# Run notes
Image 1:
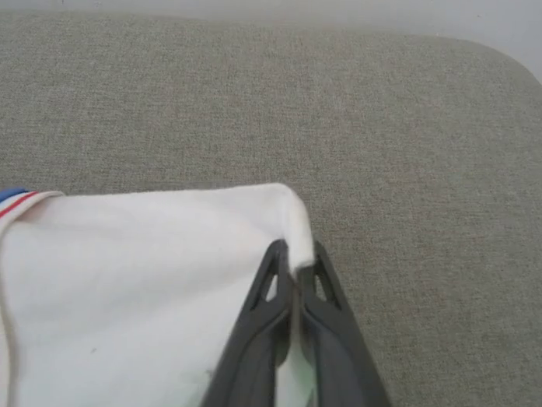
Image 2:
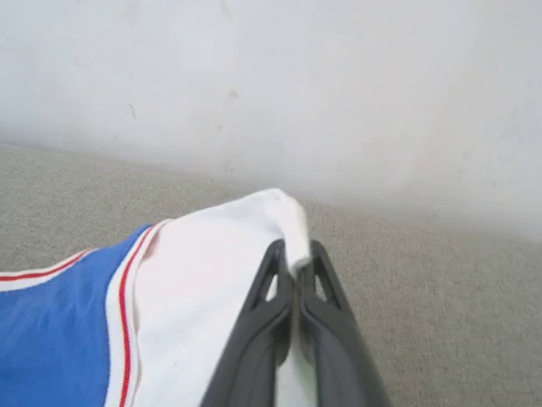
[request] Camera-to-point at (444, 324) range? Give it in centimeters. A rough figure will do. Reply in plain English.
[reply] Close to 28 centimetres.
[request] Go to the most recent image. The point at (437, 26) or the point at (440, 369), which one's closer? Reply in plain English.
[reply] That's the point at (440, 369).
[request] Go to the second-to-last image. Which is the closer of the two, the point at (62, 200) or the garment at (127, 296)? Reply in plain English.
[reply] Pretty sure it's the garment at (127, 296).
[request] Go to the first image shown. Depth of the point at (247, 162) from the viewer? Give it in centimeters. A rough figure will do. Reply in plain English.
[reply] Approximately 22 centimetres.
